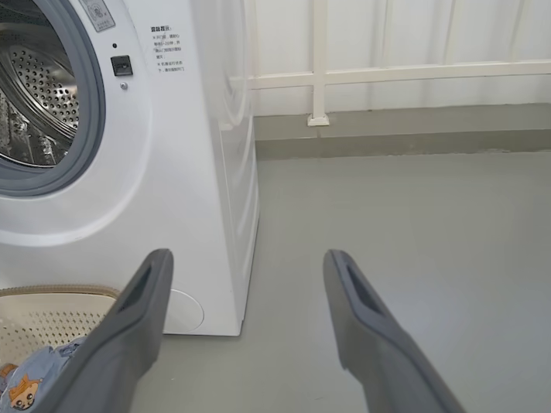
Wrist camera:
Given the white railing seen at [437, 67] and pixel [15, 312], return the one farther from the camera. The white railing seen at [437, 67] is the more distant one.
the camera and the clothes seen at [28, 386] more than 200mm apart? yep
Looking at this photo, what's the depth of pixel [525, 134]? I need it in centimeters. About 117cm.
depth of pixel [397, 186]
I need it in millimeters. I'd say 1066mm.
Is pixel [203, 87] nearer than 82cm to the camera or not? yep
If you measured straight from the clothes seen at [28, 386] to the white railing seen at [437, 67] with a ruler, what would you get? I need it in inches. Around 49in, point to point.
